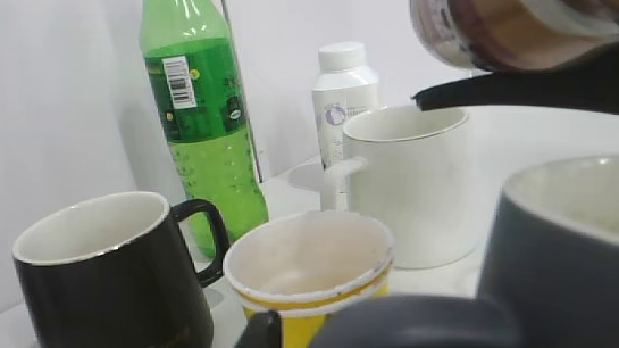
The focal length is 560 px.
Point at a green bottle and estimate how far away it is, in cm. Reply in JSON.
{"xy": [185, 31], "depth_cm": 36.6}
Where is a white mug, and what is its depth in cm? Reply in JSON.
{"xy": [407, 167], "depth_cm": 33.9}
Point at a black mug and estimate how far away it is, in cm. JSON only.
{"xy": [111, 284], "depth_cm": 26.2}
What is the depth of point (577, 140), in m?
0.507
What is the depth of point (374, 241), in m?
0.238
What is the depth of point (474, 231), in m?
0.372
